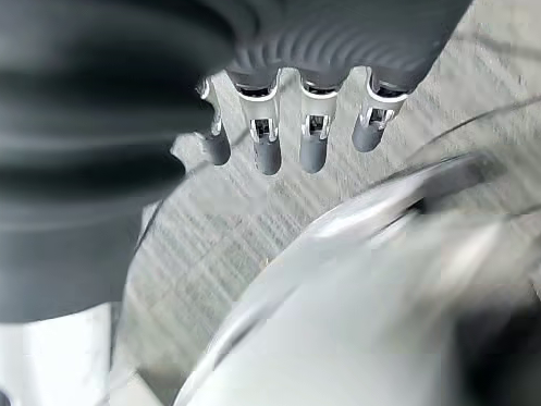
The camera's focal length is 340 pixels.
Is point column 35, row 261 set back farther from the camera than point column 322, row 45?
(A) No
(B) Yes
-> A
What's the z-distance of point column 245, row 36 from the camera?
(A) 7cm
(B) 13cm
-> A
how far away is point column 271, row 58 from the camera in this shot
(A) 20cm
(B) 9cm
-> B
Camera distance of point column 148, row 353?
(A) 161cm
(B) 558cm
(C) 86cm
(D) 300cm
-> C
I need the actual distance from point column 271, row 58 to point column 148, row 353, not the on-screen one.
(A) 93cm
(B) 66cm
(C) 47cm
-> A
